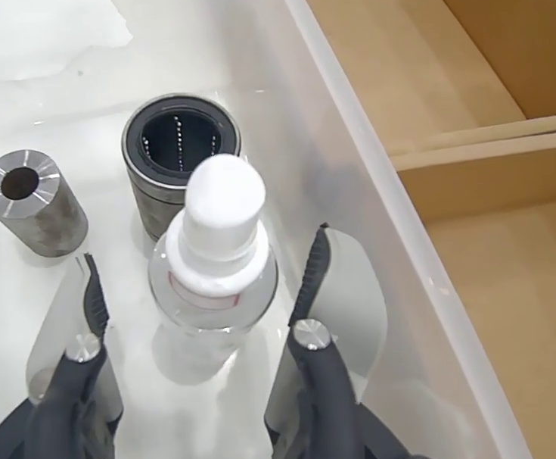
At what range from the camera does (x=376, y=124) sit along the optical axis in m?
0.269

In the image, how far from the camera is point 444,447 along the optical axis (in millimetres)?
116

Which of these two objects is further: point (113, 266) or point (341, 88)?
point (113, 266)

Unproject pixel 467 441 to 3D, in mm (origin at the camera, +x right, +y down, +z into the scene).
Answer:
(55, 61, 107)

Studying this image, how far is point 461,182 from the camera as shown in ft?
0.653

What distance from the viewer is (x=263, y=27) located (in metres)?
0.188

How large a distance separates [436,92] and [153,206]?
0.236 metres

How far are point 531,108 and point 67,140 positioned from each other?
33.0 cm

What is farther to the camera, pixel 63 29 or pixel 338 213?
pixel 63 29

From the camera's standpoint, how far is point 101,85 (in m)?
0.218

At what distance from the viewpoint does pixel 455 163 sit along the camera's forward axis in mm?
180

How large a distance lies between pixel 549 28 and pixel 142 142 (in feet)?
0.949

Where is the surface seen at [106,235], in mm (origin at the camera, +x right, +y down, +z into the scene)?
(-103, 3, 201)

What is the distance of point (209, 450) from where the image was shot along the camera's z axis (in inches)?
6.56

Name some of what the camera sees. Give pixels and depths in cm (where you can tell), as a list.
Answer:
- clear bin (344, 89)
- black bearing (178, 160)
- bored steel cylinder (34, 205): 14.8 cm
- white-capped bottle (215, 279): 8.8 cm

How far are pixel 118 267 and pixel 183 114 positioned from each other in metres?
0.094

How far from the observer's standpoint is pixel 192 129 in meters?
0.168

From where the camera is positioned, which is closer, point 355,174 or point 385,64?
point 355,174
